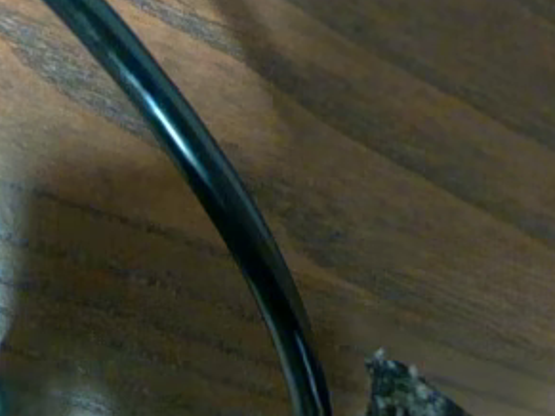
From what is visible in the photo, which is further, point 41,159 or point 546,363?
point 546,363

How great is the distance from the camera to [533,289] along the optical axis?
112mm

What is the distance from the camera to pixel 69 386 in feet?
0.313

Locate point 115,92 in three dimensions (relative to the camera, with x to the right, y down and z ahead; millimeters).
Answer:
(-25, -18, 94)

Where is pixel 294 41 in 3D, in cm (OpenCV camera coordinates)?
(0.2, -2.6, 10.0)

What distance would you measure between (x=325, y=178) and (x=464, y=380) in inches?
1.67

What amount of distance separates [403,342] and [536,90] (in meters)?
0.047

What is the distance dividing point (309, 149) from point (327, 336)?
0.101ft

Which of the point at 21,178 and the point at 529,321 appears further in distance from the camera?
the point at 529,321

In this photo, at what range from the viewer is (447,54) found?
0.346 ft

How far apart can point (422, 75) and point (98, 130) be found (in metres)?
0.053

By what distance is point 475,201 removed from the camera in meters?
0.109

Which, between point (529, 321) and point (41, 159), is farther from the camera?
point (529, 321)

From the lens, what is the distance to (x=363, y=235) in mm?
105

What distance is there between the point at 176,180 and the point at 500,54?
5.7 centimetres

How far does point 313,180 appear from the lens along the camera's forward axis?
0.102 metres

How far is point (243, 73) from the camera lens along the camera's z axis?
0.098 m

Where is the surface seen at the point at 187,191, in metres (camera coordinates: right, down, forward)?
(-0.015, -0.003, 0.098)

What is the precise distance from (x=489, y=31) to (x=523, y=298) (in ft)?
0.147

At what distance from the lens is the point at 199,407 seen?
101 millimetres

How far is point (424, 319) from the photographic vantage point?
0.108m
